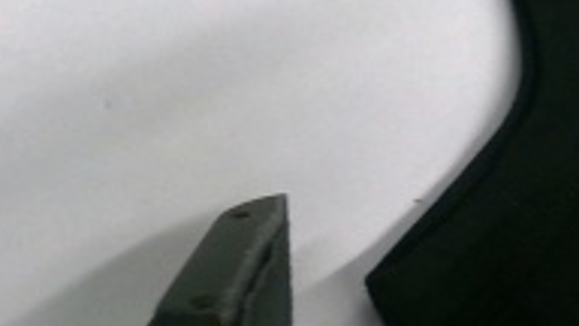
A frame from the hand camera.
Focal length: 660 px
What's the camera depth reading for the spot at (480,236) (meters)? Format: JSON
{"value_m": 0.116}
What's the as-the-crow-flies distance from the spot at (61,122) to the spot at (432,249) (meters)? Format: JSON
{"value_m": 0.070}
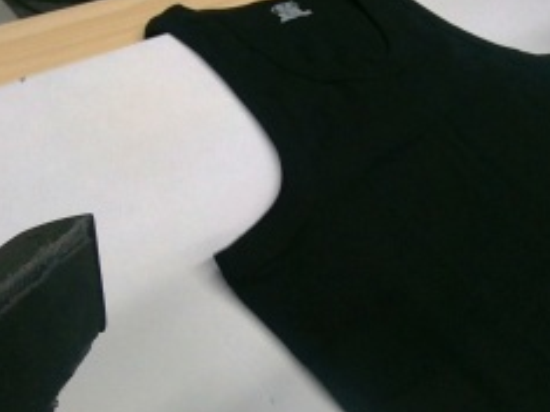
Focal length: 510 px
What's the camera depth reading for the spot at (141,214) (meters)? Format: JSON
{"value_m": 0.270}
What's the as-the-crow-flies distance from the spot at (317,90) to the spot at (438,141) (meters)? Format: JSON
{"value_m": 0.089}
